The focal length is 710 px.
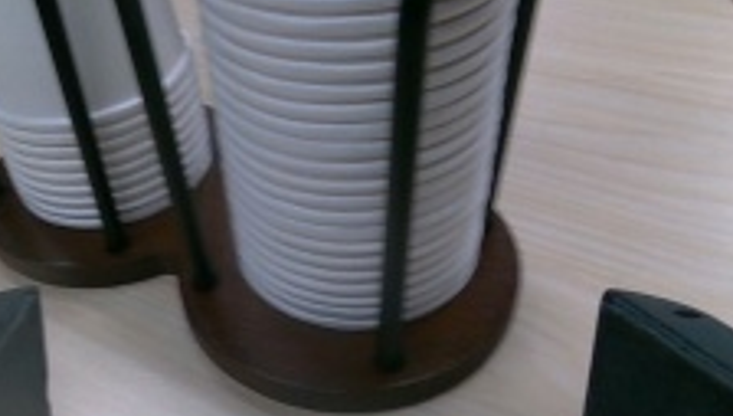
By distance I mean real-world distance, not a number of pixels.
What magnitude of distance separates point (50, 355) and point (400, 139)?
13.7 cm

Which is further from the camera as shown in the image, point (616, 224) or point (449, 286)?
point (616, 224)

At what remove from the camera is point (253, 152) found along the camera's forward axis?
17.4 cm

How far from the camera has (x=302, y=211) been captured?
0.177 m

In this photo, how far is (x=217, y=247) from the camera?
229 millimetres

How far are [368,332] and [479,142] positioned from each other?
0.060 meters

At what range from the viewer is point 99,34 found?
0.671 feet

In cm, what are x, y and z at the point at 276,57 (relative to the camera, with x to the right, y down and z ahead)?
(-1.9, -3.1, 15.1)

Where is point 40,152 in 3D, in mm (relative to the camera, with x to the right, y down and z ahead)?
(-104, -18, 218)

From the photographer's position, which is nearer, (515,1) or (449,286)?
(515,1)

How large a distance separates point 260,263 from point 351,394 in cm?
4.5

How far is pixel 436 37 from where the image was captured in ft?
0.513

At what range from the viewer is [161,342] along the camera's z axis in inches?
8.43

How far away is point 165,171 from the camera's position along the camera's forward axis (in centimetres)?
18.7

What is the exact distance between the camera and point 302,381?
190 millimetres

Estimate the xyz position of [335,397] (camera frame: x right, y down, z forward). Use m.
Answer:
(-0.009, 0.051, 0.190)

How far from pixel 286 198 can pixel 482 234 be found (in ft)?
0.248

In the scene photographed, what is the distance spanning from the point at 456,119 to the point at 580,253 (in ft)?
0.305

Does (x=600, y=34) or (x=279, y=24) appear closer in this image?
(x=279, y=24)

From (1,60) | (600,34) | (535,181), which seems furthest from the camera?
(600,34)

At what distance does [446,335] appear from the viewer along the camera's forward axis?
20.2cm

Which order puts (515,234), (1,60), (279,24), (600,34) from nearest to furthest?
(279,24) < (1,60) < (515,234) < (600,34)

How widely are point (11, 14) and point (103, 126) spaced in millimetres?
41
